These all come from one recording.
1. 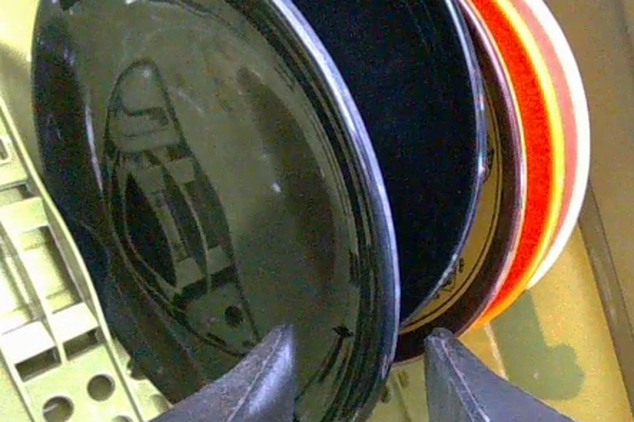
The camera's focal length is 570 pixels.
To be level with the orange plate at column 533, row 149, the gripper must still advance 2.0in.
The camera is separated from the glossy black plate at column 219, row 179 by 5.7in.
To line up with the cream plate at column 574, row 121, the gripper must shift right.
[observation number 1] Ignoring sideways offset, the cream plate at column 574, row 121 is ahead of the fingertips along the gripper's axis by 2.4in.
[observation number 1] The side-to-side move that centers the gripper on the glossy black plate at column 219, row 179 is 1.4in left.
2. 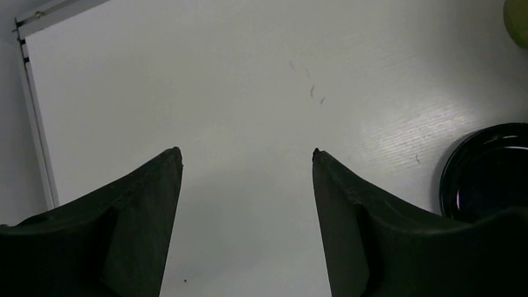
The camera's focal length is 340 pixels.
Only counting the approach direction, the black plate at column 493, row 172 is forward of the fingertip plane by 3.7in.
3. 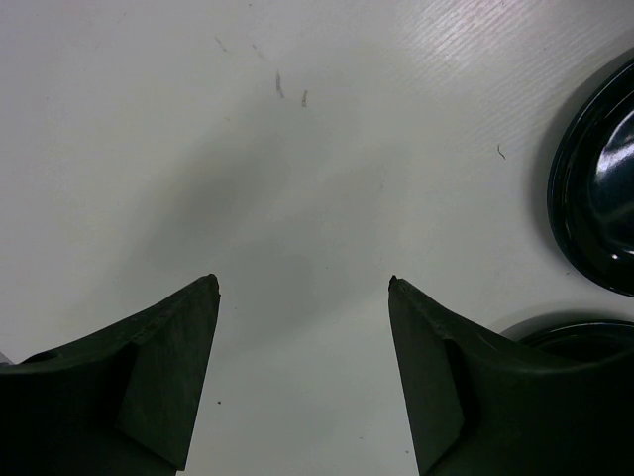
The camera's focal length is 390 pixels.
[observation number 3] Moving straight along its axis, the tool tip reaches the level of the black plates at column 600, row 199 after 3.1in.
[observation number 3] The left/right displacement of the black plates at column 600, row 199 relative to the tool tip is 6.7in right.
